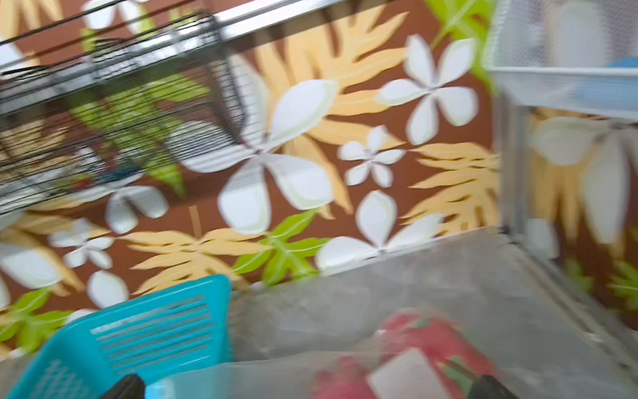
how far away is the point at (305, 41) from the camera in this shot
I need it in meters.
Around 0.452 meters
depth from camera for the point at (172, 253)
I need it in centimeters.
Around 56.7 centimeters
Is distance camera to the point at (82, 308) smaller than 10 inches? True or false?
False
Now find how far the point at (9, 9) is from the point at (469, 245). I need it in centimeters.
Around 69.8 centimeters
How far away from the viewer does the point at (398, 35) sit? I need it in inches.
Around 18.1 inches
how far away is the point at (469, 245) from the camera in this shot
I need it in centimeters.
Around 53.1 centimeters
